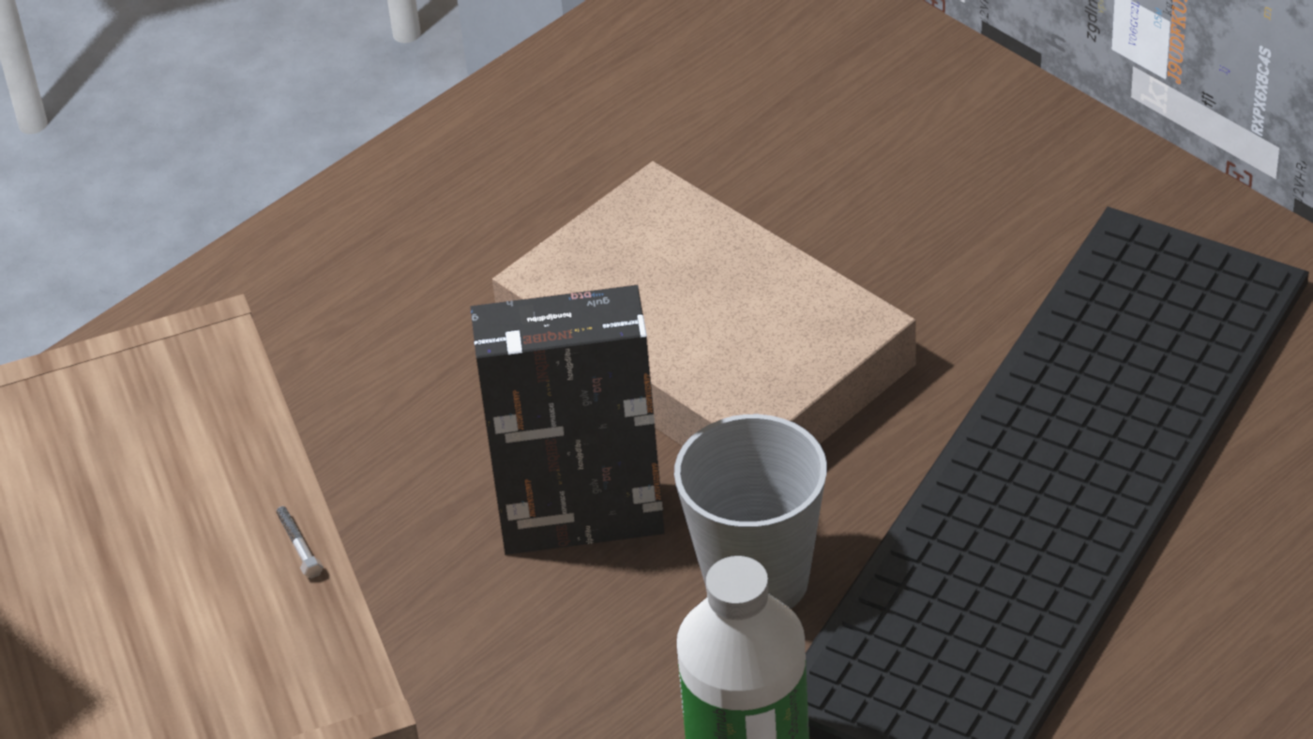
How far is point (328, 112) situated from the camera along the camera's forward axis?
3040 millimetres

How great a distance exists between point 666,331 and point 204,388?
0.463 m

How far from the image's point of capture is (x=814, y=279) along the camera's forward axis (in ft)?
5.987

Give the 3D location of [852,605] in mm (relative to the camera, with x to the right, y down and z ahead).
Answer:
(106, 127, 1678)

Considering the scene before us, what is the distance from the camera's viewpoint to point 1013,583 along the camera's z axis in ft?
5.516

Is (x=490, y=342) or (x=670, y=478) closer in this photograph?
(x=490, y=342)

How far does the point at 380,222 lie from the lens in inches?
76.38

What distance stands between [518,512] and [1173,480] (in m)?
0.365

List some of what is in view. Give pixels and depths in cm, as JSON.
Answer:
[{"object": "keyboard", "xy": [1048, 490], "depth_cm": 172.7}, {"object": "cup", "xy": [754, 489], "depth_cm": 170.8}]

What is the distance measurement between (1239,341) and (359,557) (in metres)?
0.522

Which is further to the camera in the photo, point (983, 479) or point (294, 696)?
point (983, 479)

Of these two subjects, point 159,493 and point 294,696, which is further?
point 159,493

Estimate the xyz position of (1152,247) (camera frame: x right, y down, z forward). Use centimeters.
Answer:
(29.7, -7.3, 185.9)

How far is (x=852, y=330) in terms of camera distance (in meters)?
1.793

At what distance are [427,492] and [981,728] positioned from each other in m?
0.361

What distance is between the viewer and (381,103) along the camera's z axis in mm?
3044

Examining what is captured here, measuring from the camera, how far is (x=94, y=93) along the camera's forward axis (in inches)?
121.32

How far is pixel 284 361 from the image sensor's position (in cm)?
185.9
